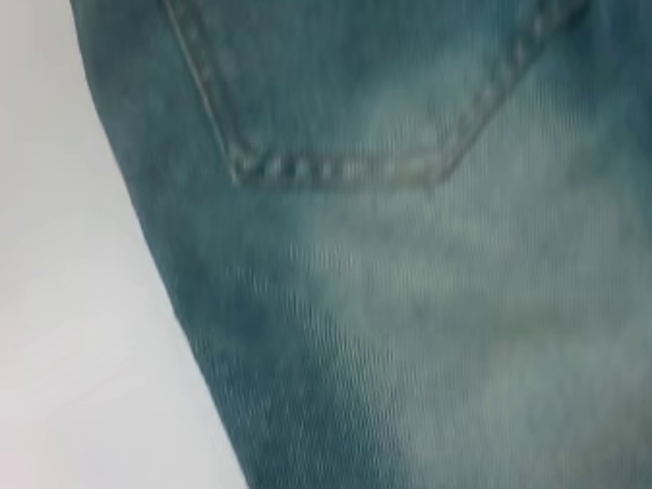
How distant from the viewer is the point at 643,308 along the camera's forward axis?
29.2 cm

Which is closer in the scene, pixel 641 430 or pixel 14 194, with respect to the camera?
pixel 641 430

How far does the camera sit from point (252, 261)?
355 mm

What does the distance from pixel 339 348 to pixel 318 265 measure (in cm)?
2.8

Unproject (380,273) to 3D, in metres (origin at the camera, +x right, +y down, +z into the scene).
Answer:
(0.015, 0.008, 0.333)

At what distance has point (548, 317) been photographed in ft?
0.997

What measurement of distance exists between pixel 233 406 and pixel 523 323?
0.087 m

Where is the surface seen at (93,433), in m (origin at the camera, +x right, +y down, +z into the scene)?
(-0.069, 0.057, 0.352)

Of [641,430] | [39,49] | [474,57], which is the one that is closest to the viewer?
[641,430]

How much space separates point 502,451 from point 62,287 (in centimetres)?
16.3

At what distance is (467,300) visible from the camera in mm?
317

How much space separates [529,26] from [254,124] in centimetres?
9.2

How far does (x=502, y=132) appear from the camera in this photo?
33.7cm

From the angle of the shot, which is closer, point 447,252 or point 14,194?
point 447,252

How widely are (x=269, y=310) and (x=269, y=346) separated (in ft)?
0.038

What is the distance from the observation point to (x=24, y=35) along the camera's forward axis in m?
0.447

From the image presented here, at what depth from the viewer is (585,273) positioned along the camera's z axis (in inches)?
11.99

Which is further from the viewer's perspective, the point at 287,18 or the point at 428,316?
the point at 287,18

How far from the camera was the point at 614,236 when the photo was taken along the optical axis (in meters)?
0.306

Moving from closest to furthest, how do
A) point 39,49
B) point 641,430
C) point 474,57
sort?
point 641,430
point 474,57
point 39,49

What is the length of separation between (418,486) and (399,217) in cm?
8.1

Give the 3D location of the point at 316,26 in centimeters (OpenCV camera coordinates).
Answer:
(-0.3, -7.1, 38.5)

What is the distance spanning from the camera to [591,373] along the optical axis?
0.291 m
